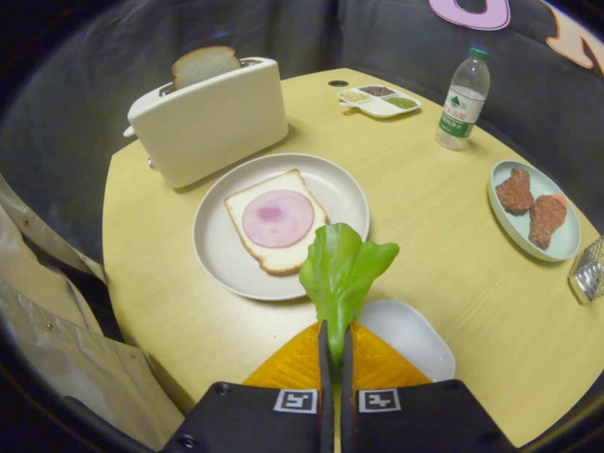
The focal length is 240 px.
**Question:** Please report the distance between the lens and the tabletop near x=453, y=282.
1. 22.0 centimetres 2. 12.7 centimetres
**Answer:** 1.

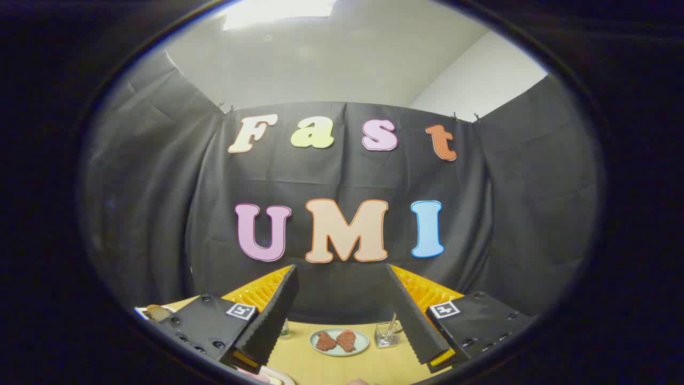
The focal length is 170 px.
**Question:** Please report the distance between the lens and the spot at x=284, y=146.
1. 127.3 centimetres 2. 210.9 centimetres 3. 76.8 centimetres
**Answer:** 3.

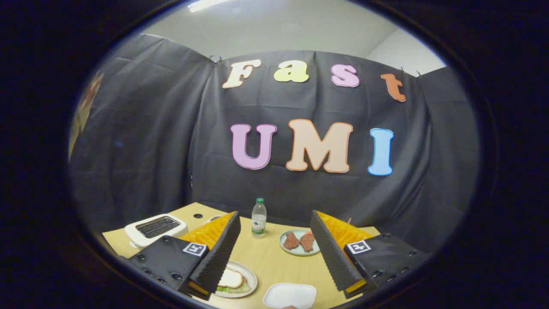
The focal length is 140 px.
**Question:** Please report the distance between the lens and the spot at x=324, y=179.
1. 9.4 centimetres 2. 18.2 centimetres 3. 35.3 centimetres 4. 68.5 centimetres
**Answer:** 4.

